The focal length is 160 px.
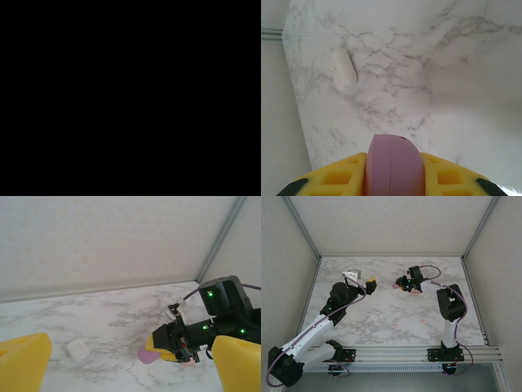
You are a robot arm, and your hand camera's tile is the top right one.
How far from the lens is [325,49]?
0.292 m

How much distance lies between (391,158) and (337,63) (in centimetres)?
17.7

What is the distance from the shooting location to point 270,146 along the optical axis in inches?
22.36

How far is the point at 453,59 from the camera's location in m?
0.117

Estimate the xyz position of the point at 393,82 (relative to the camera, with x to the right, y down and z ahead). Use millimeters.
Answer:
(2, -16, 170)

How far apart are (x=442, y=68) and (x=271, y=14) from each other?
23.70 inches

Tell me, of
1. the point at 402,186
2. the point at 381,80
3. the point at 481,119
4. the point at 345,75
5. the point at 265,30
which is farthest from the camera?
the point at 265,30

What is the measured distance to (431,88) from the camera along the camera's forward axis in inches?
5.34

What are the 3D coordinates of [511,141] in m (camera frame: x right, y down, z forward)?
(0.074, 0.027, 0.098)

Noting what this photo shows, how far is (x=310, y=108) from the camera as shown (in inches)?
17.67

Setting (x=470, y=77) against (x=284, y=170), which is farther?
(x=284, y=170)

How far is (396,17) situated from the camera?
0.491 ft

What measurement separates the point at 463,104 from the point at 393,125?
87mm

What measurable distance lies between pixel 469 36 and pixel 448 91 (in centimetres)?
4.1

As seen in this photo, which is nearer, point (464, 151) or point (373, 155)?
point (373, 155)

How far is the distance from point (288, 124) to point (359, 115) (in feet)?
1.675

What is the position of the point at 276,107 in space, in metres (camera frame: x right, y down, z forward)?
(-0.424, 0.034, 0.592)

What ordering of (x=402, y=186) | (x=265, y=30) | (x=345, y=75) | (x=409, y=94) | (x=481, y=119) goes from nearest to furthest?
(x=402, y=186) → (x=481, y=119) → (x=409, y=94) → (x=345, y=75) → (x=265, y=30)

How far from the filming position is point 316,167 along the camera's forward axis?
0.526 meters

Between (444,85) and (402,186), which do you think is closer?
(402,186)

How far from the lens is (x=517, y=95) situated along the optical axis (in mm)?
92

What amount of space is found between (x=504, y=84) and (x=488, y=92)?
0.034 feet

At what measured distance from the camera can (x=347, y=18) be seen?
216 mm
